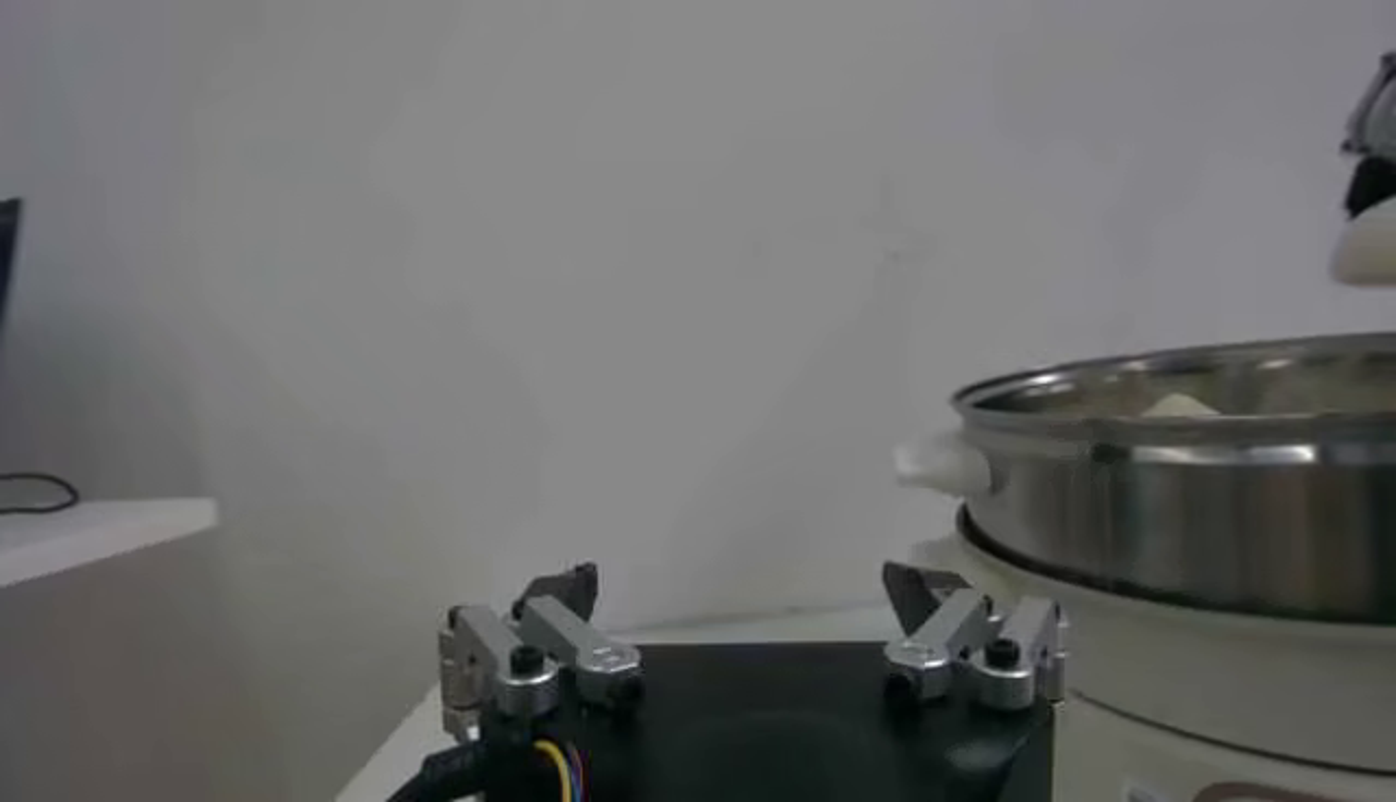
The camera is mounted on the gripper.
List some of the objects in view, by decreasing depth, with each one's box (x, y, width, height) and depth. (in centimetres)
black monitor: [0, 198, 22, 122]; 57.9 cm
white shelf: [336, 606, 563, 196]; 54.6 cm
white shelf: [0, 499, 216, 89]; 37.8 cm
white electric cooker: [912, 534, 484, 268]; 27.6 cm
silver steamer pot: [923, 333, 473, 290]; 24.0 cm

